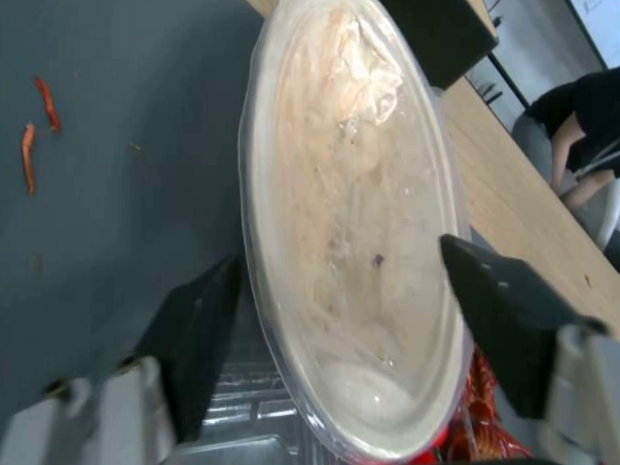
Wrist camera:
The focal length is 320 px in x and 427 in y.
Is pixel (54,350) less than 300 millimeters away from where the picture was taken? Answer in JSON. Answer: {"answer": true}
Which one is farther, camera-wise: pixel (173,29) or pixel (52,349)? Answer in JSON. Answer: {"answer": "pixel (173,29)"}
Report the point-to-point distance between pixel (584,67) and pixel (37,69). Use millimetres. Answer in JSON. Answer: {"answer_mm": 2970}
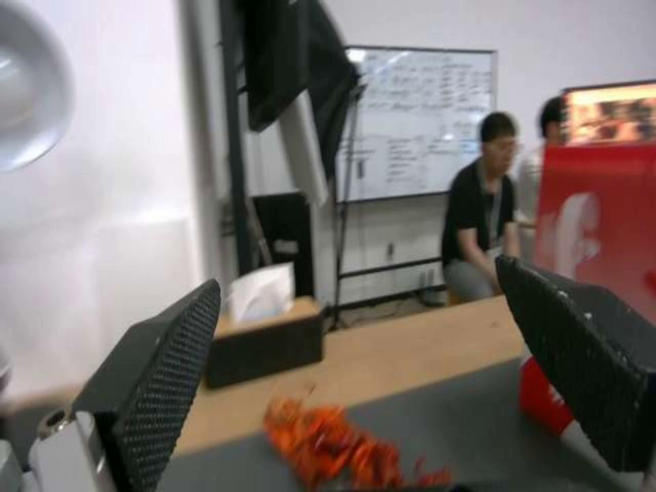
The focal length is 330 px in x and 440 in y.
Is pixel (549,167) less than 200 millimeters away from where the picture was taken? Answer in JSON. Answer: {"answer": false}
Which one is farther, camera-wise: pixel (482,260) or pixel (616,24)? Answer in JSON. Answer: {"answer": "pixel (616,24)"}
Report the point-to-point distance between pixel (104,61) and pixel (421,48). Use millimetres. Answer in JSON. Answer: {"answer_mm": 2438}
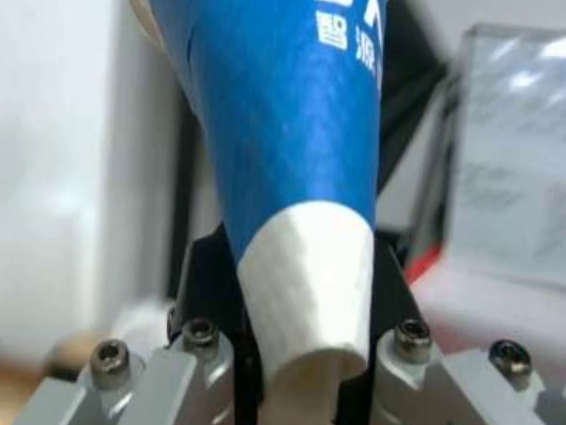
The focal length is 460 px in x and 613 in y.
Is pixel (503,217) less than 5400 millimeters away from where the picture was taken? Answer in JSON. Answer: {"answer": true}
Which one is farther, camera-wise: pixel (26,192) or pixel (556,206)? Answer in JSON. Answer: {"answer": "pixel (556,206)"}
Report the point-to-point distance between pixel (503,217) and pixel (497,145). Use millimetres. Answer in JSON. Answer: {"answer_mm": 265}
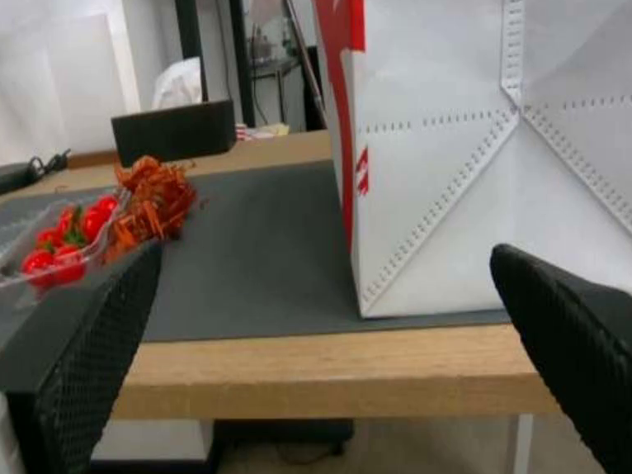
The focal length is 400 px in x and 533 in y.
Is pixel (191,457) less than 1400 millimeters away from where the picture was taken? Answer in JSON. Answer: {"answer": true}
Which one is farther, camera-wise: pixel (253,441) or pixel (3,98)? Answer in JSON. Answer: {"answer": "pixel (253,441)"}
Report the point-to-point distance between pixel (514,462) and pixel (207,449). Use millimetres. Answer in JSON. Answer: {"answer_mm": 799}
